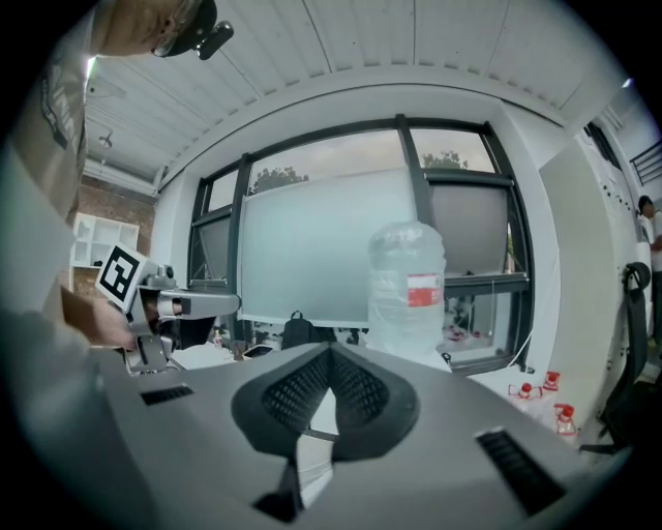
(1) quick check: the bottle at (407, 286) or the surface at (451, 255) closer to cam?
Solution: the bottle at (407, 286)
(2) Straight-line distance, the bottle at (407, 286) to the surface at (214, 154)?
Solution: 2403mm
(3) What distance is the surface at (375, 301) from the camera at?
Solution: 496mm
(4) What depth would a depth sensor at the camera report for the surface at (259, 296)?
Solution: 1367mm
(5) Which is further off, the surface at (268, 178) or the surface at (326, 335)?
Solution: the surface at (268, 178)
